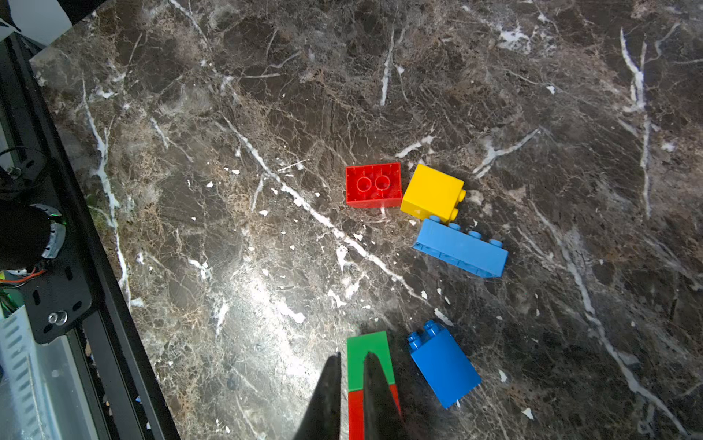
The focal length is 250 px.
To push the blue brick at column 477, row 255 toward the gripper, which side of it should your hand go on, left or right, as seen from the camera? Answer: right
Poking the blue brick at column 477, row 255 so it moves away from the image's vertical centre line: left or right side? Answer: left
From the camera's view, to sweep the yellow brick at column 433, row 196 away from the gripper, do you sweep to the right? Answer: yes
